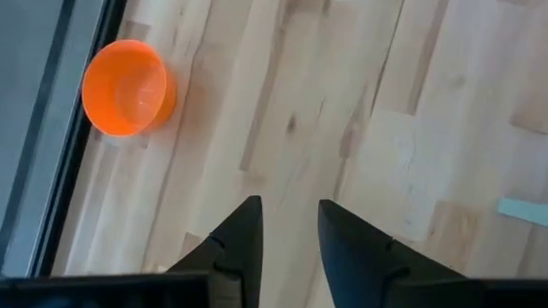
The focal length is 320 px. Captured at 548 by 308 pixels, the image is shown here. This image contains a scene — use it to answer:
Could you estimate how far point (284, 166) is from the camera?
1.225 feet

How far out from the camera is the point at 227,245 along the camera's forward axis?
0.071 meters

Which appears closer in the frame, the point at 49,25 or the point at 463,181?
the point at 463,181

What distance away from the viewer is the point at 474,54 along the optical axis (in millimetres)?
336

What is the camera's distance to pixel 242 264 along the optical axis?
63mm

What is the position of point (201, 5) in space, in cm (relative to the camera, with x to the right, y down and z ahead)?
(-9.5, -19.4, 41.1)

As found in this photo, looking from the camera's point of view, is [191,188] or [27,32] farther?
[27,32]

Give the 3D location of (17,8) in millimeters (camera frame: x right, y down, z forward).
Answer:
(-1358, -771, 1620)

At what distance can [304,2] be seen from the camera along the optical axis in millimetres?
380

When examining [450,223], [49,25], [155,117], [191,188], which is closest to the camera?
[450,223]

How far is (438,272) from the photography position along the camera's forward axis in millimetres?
62

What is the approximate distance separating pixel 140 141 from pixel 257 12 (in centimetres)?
22.6

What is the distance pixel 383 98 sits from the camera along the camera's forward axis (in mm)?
353

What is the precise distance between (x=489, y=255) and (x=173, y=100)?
39.0 centimetres

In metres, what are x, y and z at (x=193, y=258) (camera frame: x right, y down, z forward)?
(-0.017, 0.021, 0.064)

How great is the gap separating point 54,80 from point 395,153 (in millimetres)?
1727

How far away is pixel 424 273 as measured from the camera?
6.1 centimetres

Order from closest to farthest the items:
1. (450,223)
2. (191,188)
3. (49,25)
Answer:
(450,223) → (191,188) → (49,25)

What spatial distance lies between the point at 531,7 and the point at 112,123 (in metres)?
0.485

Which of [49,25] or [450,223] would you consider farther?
[49,25]

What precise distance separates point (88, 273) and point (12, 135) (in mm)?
1582

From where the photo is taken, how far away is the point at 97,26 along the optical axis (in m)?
0.423

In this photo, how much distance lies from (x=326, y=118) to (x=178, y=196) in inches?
8.18
